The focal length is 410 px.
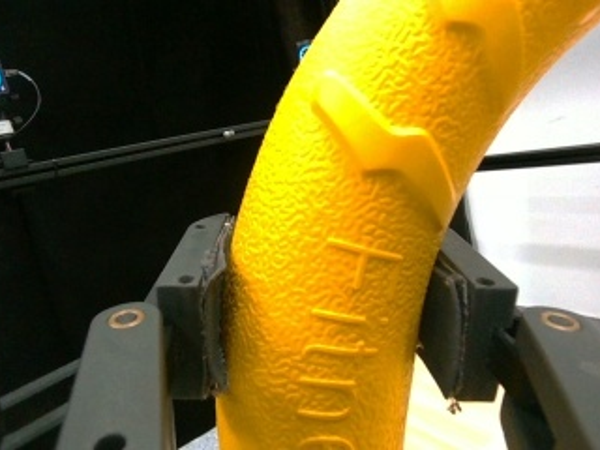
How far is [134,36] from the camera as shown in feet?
3.359

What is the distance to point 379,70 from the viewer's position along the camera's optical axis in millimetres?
66

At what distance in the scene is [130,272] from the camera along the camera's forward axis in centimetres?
109.2

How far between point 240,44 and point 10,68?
2.049 feet

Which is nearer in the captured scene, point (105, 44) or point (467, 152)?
point (467, 152)

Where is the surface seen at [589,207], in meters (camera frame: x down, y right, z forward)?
(-0.062, 1.017, 1.470)

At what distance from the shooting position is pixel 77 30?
935 millimetres

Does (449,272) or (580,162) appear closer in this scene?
(449,272)

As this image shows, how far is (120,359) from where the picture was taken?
0.060 m

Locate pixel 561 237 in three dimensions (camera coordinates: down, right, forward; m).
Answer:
(0.046, 0.982, 1.569)

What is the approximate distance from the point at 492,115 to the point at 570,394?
0.145ft

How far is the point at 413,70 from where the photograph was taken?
0.065 metres

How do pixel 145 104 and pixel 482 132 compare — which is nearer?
pixel 482 132

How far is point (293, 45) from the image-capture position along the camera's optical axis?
1348mm

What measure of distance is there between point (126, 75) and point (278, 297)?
1113 mm

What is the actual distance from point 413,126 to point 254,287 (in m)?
0.041

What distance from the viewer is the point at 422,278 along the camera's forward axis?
7.8 cm

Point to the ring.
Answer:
(364, 233)
